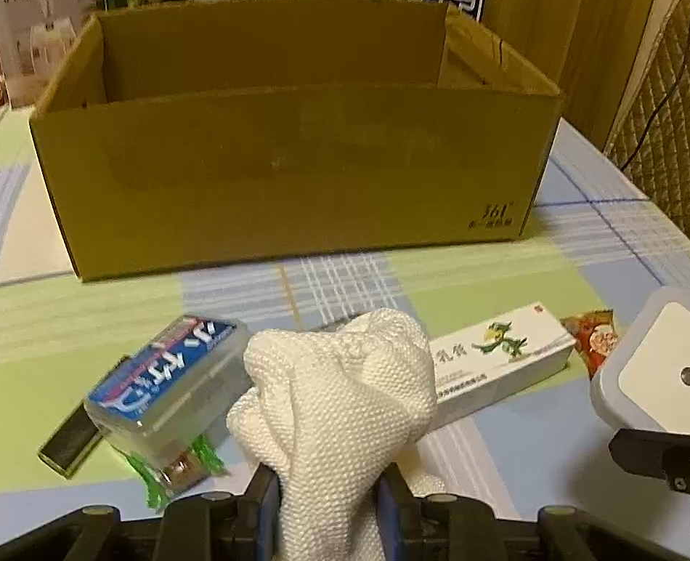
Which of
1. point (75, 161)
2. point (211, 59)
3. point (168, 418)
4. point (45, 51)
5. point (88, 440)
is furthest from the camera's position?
point (45, 51)

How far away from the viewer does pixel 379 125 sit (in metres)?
0.311

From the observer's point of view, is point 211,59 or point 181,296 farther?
point 211,59

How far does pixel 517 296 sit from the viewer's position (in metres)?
0.367

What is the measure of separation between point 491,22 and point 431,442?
29.59 inches

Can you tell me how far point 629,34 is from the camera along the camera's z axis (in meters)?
0.890

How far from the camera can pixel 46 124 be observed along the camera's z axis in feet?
0.853

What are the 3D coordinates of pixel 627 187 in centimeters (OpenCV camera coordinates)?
(28.8, -10.2, 49.9)

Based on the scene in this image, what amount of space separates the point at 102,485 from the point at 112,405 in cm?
4.6

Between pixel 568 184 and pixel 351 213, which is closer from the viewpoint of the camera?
pixel 351 213

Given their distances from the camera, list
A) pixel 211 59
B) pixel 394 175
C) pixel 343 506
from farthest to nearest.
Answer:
pixel 211 59 > pixel 394 175 > pixel 343 506

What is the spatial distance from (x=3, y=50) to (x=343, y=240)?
45.4 cm

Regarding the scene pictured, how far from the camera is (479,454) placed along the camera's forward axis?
27.2cm

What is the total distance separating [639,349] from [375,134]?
0.649ft

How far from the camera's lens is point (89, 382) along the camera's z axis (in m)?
0.287

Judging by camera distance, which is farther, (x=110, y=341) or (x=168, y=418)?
(x=110, y=341)

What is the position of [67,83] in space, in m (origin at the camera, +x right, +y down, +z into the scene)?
(-0.183, -0.137, 0.313)

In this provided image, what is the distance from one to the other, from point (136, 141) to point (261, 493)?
9.19 inches

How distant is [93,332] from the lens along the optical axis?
1.031 ft

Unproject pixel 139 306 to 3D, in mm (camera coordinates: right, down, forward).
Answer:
(-133, 15, 334)

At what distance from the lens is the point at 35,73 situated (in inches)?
20.21

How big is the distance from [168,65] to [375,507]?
44.2 cm

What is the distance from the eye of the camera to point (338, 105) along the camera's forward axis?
0.972ft
